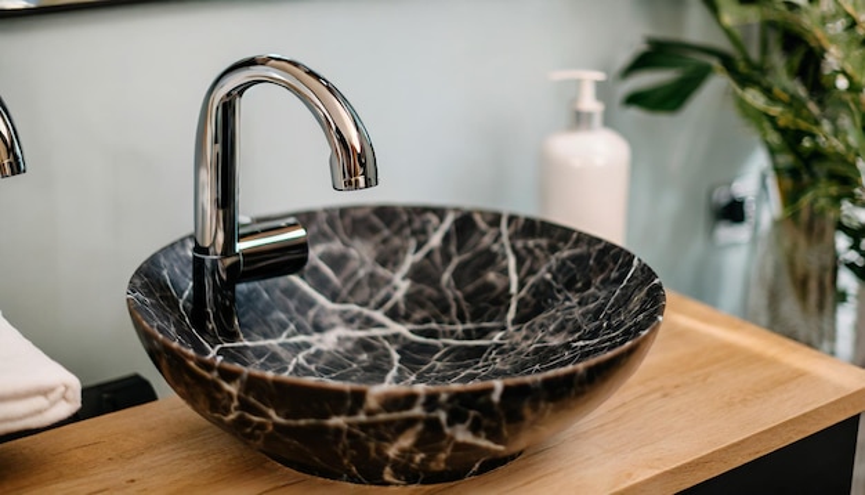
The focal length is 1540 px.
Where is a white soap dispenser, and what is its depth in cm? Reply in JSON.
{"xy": [586, 167], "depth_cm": 133.4}
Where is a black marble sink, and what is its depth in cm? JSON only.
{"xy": [409, 339], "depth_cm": 121.4}
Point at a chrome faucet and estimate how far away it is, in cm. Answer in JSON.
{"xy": [220, 185], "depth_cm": 111.0}
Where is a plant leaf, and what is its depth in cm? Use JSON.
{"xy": [670, 90], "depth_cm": 145.5}
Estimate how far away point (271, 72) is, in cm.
106.0
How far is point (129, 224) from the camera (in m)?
1.265
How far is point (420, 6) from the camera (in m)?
1.351
